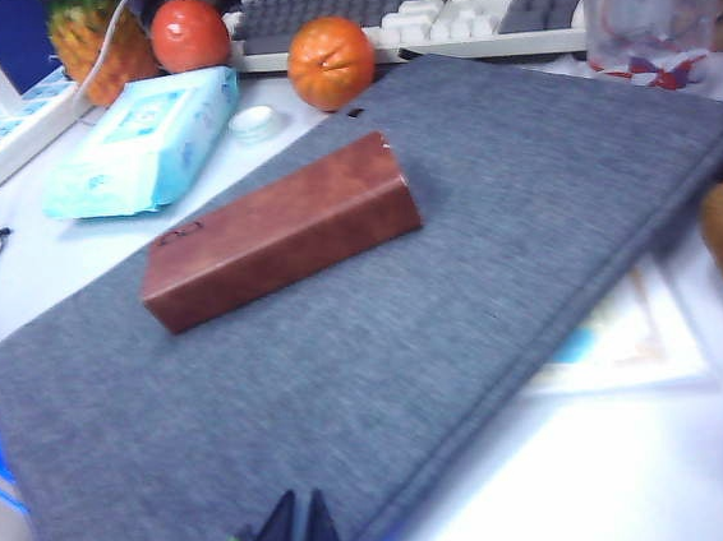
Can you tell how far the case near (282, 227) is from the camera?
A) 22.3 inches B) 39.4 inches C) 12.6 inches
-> C) 12.6 inches
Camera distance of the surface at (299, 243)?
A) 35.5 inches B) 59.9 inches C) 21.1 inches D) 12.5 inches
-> D) 12.5 inches
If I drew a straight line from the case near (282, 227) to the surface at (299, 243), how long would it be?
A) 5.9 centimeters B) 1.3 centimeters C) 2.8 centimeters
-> B) 1.3 centimeters
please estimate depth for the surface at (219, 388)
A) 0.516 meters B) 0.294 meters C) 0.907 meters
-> B) 0.294 meters
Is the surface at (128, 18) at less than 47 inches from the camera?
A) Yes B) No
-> A) Yes
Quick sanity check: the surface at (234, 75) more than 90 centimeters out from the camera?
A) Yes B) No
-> B) No
